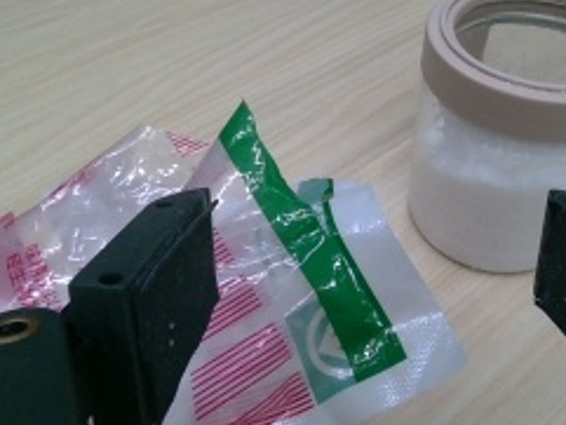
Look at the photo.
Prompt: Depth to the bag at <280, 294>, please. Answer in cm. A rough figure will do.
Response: 11 centimeters

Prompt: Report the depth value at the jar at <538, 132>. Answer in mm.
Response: 147 millimeters

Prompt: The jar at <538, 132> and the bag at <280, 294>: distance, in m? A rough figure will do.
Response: 0.10 meters

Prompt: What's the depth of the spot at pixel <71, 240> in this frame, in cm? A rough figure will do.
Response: 15 centimeters

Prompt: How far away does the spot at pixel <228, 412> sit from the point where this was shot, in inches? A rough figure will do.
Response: 4 inches

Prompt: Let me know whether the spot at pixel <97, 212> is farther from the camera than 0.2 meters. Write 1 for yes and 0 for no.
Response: 0

